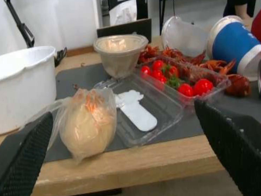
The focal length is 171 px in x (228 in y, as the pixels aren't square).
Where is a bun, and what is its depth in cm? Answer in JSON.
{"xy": [88, 126], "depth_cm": 23.2}
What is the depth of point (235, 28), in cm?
36.6
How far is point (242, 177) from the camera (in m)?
0.076
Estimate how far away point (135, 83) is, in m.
0.386
